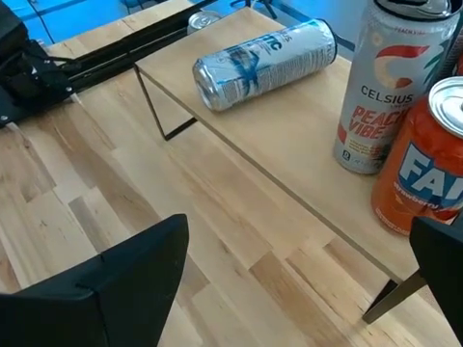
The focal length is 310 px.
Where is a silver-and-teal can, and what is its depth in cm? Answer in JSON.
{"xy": [264, 63], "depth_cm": 32.2}
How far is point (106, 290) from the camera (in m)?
0.062
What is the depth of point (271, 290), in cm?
38.1
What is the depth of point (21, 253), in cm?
40.5
